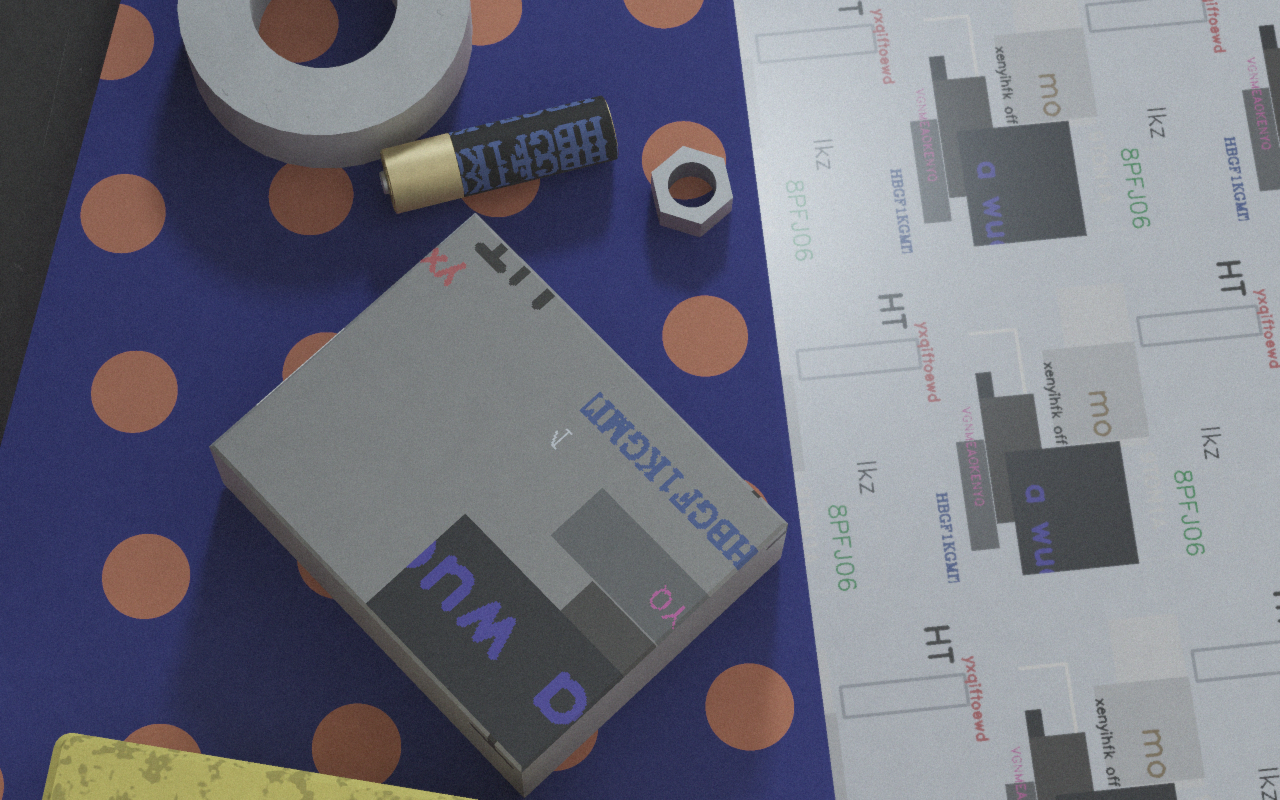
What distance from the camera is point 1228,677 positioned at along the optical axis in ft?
4.736

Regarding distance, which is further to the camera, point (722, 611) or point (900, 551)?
point (900, 551)

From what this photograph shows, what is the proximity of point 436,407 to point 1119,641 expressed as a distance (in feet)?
2.744

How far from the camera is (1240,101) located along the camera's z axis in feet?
5.016

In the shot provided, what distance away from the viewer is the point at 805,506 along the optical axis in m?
1.465

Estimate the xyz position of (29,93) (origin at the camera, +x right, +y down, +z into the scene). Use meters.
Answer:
(-0.124, -0.062, 0.653)

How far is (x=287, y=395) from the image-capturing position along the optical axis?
0.660 metres

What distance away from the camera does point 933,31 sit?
153.8 cm

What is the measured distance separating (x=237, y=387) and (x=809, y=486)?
796 mm

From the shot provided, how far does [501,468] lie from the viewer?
655mm

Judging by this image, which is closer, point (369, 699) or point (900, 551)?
point (369, 699)

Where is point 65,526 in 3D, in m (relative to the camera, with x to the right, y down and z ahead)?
(-0.121, 0.027, 0.680)

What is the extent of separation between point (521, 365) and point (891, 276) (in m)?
0.851

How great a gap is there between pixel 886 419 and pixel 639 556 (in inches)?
32.91

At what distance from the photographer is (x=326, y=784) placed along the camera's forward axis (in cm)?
63.8

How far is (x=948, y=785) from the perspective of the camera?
1427 millimetres
